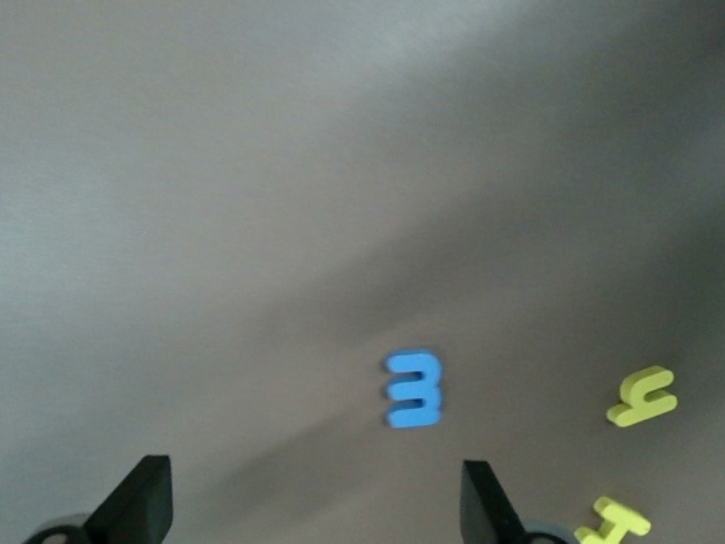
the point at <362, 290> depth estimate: 242 mm
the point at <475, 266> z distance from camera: 248 mm
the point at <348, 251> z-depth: 238 mm
